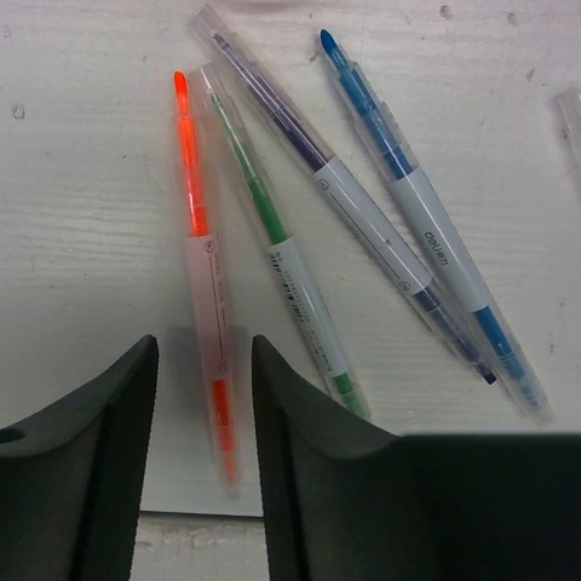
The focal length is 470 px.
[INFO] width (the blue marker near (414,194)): 0.011 m
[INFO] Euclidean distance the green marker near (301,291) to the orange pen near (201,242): 0.036 m
